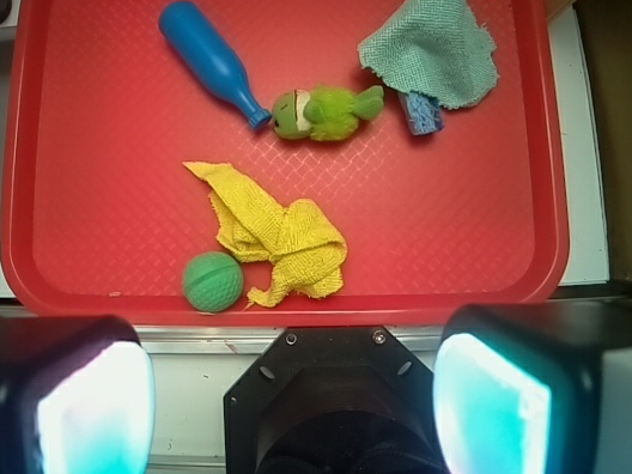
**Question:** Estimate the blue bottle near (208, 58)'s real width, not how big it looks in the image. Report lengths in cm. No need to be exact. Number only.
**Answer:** 3

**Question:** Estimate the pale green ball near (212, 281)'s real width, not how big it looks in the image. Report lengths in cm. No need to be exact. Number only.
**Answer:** 4

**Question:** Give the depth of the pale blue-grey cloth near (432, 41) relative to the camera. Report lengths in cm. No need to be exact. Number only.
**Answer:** 28

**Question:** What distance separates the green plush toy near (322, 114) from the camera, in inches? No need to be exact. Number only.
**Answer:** 11

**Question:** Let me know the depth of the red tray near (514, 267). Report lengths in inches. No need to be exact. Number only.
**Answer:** 11

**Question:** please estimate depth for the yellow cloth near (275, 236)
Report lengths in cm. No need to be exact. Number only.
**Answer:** 27

